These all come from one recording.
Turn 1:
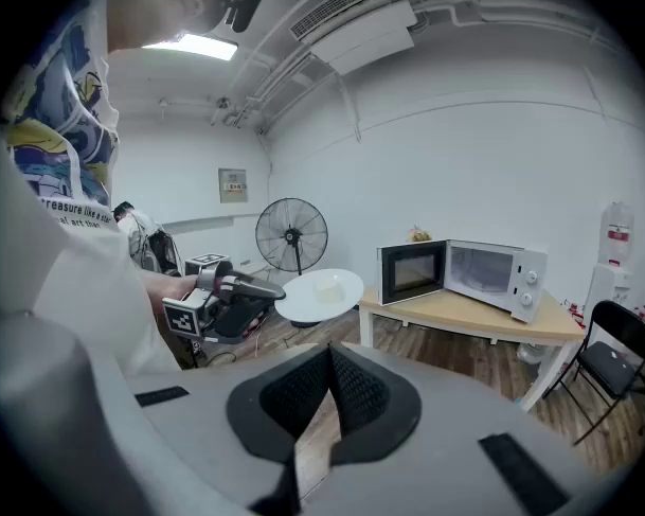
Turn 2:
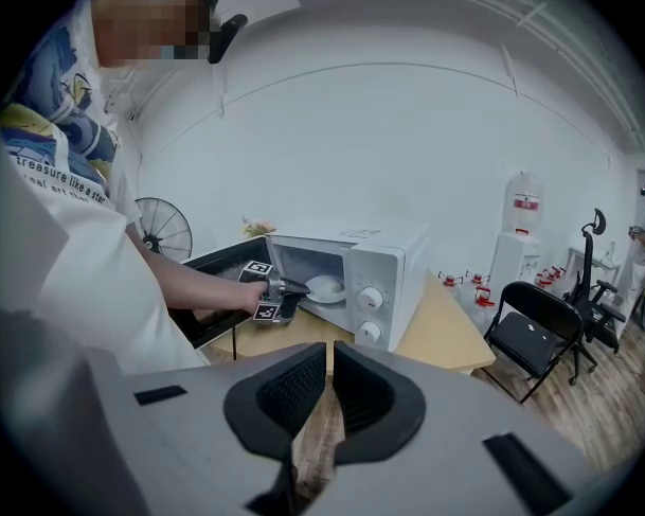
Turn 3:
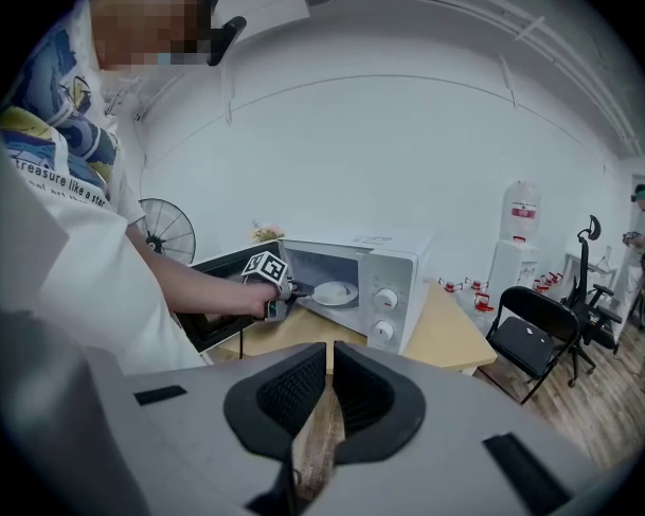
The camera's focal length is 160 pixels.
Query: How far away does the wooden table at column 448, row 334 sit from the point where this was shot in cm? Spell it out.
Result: thirty-four centimetres
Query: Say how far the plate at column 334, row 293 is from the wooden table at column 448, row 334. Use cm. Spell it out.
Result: thirty-six centimetres
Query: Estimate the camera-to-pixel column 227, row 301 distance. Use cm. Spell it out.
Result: thirty centimetres
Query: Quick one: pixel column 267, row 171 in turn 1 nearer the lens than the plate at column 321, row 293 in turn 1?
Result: no
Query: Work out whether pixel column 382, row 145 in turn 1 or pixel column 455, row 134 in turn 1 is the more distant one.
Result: pixel column 382, row 145 in turn 1
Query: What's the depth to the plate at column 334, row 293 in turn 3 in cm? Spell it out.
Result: fifty-two centimetres
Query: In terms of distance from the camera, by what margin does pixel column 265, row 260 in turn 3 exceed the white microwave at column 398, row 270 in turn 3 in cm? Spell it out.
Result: twelve centimetres
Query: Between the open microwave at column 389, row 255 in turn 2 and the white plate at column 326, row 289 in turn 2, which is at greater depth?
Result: the white plate
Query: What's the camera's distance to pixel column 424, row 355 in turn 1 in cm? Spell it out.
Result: one hundred five centimetres
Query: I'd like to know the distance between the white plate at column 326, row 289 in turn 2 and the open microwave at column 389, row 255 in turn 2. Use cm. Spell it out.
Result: thirty-two centimetres
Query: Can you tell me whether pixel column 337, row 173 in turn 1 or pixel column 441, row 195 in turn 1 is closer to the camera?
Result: pixel column 441, row 195 in turn 1
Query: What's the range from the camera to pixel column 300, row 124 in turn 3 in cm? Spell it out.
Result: ninety-eight centimetres
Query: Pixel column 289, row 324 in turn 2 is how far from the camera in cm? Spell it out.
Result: forty-six centimetres
